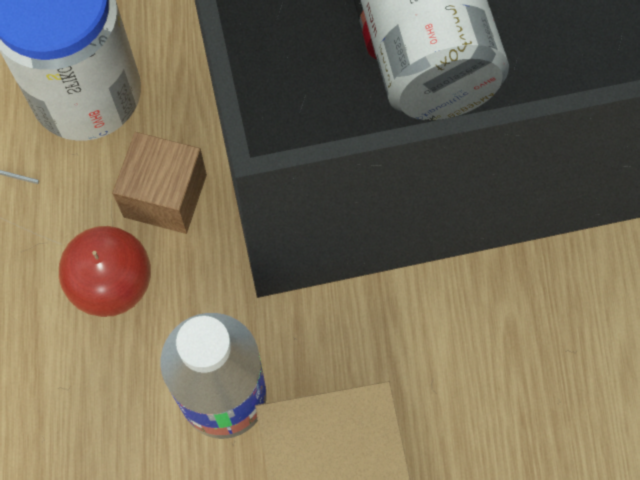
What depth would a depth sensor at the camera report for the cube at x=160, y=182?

Around 76.7 cm.

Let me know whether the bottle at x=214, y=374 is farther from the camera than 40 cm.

Yes.

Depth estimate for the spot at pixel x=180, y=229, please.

Around 79.9 cm.

